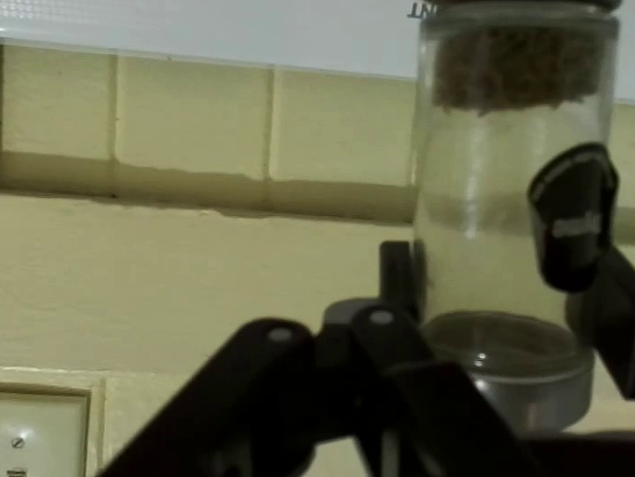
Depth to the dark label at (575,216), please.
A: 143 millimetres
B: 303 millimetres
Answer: A
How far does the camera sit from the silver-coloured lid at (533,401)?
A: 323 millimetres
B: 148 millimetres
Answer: B
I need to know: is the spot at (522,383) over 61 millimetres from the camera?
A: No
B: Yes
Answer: B
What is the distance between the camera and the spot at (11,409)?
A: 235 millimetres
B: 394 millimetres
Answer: B
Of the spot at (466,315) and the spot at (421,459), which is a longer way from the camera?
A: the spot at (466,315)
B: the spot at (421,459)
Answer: A
